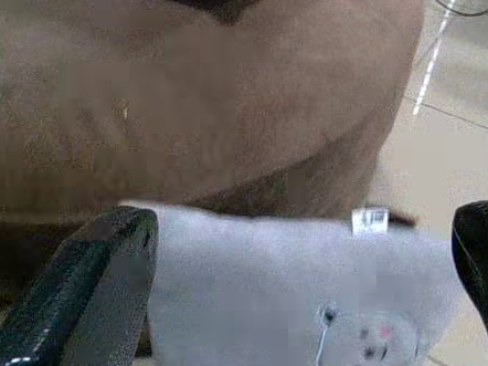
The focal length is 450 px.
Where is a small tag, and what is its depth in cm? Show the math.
Position in the image: (370, 220)
Edges: (352, 221), (388, 221)
Size in pixels = 388 - 352 = 36 px
Actual size ≈ 2.9 cm
Depth = focal length * actual size / size in pixels = 450 * 2.9 / 36 = 36.2 cm
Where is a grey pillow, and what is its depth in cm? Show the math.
Position in the image: (296, 327)
Edges: (150, 328), (443, 328)
Size in pixels = 443 - 150 = 293 px
Actual size ≈ 23.5 cm
Depth = focal length * actual size / size in pixels = 450 * 23.5 / 293 = 36.1 cm
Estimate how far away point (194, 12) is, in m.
0.46
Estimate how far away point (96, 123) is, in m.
0.38
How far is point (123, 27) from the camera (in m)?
0.46
